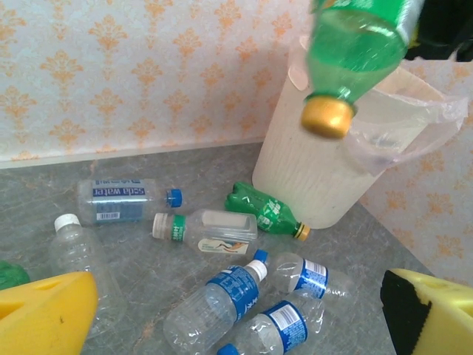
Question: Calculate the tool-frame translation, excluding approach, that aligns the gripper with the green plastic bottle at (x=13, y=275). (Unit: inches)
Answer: left: 9.7 inches and down: 6.4 inches

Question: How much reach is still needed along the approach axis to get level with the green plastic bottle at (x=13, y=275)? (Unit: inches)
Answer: approximately 6.6 inches

